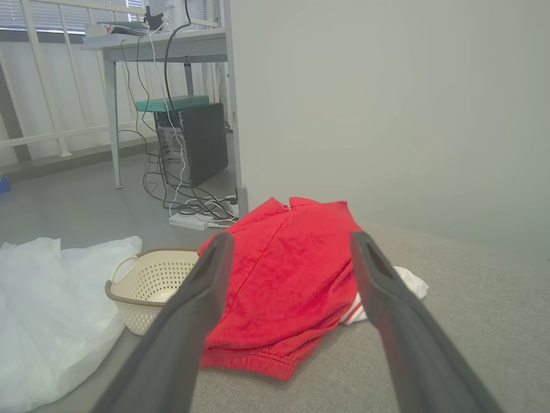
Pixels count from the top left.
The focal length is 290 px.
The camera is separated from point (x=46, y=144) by 2.287 m.
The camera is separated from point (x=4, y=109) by 2.039 m.
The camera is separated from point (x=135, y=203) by 1.631 m.
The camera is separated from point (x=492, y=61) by 0.563 m.
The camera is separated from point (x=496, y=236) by 0.658 m.
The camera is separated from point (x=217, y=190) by 1.741 m.
